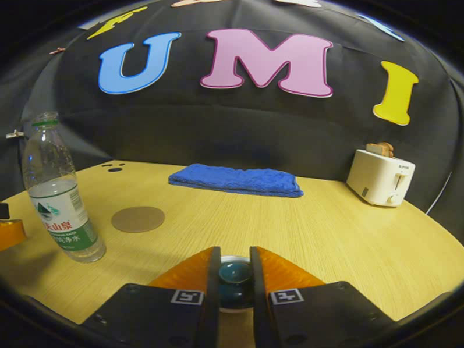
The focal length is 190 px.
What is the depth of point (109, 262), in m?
0.189
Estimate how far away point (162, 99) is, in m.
0.542
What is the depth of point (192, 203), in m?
0.400
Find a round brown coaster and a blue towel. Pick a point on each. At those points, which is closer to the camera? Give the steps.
Round brown coaster: pixel (138, 219), depth ≈ 31.0 cm
Blue towel: pixel (268, 182), depth ≈ 51.8 cm
Comparison: 31.0 < 51.8
Answer: round brown coaster
